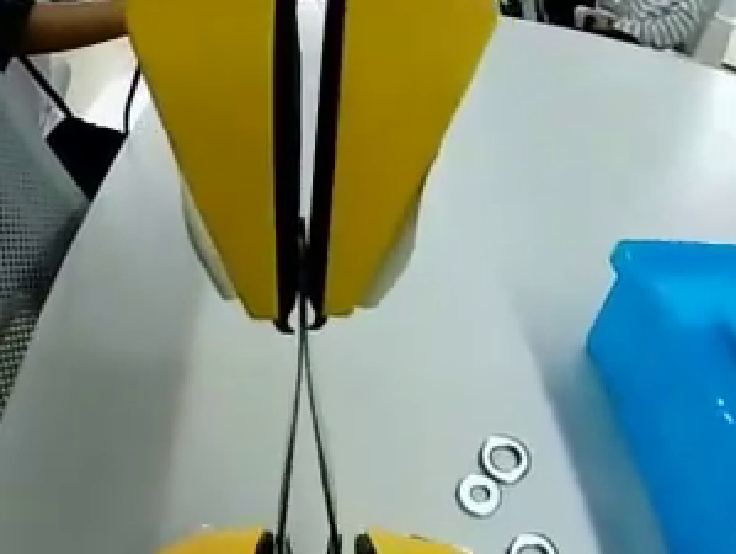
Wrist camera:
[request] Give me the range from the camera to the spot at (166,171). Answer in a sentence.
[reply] I'd estimate 29.7 cm.
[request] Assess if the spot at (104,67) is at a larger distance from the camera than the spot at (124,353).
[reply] Yes
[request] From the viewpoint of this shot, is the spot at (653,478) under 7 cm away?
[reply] No
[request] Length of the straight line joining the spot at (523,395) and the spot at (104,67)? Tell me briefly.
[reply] Just about 295.2 cm.
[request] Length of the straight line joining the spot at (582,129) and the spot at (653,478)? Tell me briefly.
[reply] Just about 33.2 cm.
